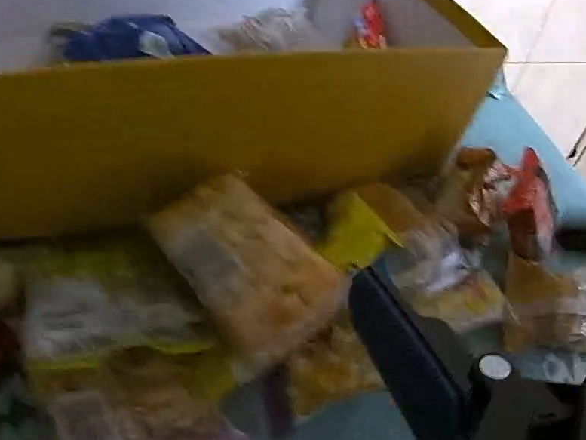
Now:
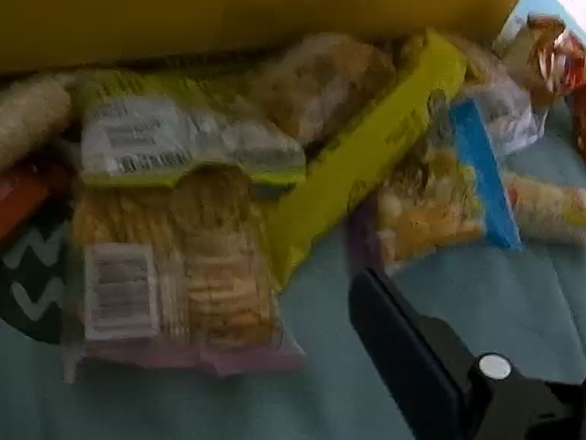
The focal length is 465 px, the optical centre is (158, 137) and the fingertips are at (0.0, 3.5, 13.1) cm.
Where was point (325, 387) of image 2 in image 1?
out of view
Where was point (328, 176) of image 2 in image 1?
[238, 345]
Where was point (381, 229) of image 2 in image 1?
[289, 387]
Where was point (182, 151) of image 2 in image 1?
[106, 332]
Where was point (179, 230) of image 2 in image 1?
[120, 374]
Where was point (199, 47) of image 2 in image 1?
[134, 220]
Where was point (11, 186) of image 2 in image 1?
out of view
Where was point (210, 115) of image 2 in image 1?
[131, 296]
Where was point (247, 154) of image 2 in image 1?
[162, 329]
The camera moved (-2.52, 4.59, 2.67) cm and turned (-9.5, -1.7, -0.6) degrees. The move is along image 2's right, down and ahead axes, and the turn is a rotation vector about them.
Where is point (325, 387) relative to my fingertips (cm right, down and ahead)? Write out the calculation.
Same point in image 1: out of view, so can't triangulate
Estimated depth ≈ 14.4 cm
Right of the camera ≈ 6.1 cm
Down from the camera ≈ 9.1 cm
From the fingertips = (right, down, depth) − fingertips = (6.1, 9.1, 14.4) − (0.0, 3.5, 13.1) = (6.1, 5.6, 1.3) cm
Between the fingers? no
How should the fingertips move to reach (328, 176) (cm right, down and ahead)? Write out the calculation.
Same point in image 1: (238, 345)
Lens distortion: too large to triangulate
Estimated depth ≈ 17.0 cm
Right of the camera ≈ 6.5 cm
Down from the camera ≈ 1.5 cm
From the fingertips = (right, down, depth) − fingertips = (6.5, 1.5, 17.0) − (0.0, 3.5, 13.1) = (6.5, -2.0, 3.9) cm
Between the fingers? no
